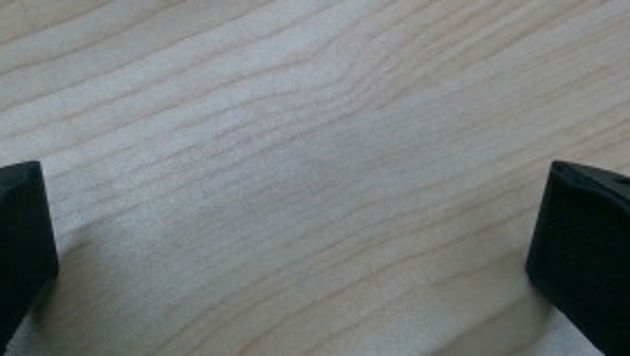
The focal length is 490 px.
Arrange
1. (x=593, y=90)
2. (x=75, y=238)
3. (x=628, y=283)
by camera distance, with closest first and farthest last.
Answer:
(x=628, y=283) → (x=75, y=238) → (x=593, y=90)

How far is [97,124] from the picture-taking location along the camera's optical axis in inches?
4.07

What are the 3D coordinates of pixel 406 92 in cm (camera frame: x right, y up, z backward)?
(2.1, 1.9, -11.6)

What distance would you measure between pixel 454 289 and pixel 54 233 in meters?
0.08

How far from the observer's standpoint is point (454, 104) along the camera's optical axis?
11.6cm

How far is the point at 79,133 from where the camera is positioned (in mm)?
102

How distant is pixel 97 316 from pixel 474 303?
0.07 metres

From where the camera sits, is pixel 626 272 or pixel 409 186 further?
pixel 409 186

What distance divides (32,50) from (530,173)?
117 mm

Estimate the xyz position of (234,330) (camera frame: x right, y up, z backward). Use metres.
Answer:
(-0.015, -0.029, -0.090)

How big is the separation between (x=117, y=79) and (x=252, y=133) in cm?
3.4

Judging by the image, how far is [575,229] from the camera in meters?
0.08

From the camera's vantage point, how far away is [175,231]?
9.6cm

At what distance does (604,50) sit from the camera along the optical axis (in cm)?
12.7

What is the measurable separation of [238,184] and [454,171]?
0.05 m

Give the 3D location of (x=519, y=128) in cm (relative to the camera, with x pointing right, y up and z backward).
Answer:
(4.5, 1.1, -11.5)

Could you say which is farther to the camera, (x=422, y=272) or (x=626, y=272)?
(x=422, y=272)

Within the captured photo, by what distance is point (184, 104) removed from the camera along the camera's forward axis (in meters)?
0.11

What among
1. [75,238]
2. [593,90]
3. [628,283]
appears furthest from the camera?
[593,90]

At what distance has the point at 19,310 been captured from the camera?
69 millimetres

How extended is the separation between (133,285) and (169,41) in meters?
0.06

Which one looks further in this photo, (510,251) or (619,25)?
(619,25)

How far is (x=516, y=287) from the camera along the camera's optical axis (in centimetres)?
10.0
